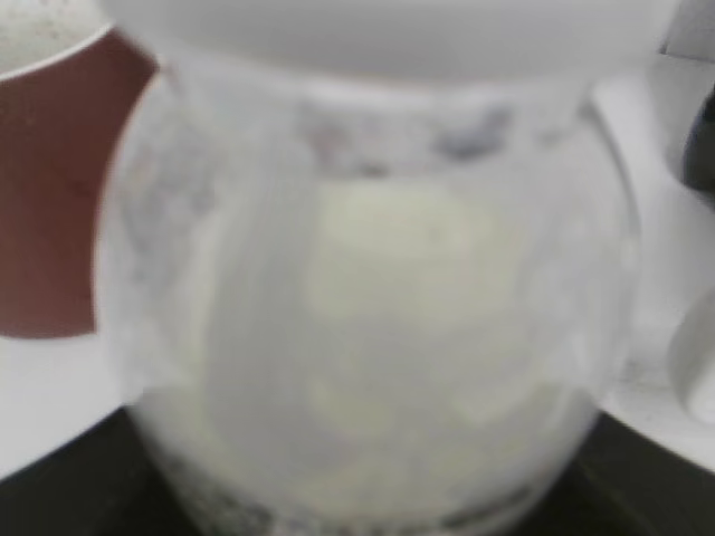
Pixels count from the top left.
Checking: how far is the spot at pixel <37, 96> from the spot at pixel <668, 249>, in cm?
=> roughly 19.5 centimeters
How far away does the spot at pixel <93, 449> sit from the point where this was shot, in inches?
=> roughly 2.9 inches
